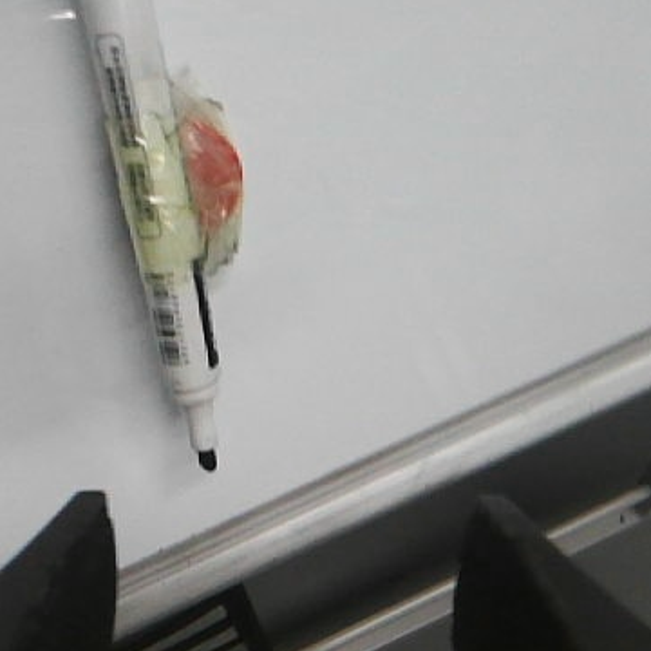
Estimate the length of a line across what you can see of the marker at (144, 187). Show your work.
Real size ≈ 1.5 cm
Edge pixels: (119, 193), (184, 178)
Apparent size = sqrt((184 - 119)^2 + (193 - 178)^2) = 67 px
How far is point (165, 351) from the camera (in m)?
0.212
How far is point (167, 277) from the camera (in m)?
0.203
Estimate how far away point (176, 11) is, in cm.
20.6
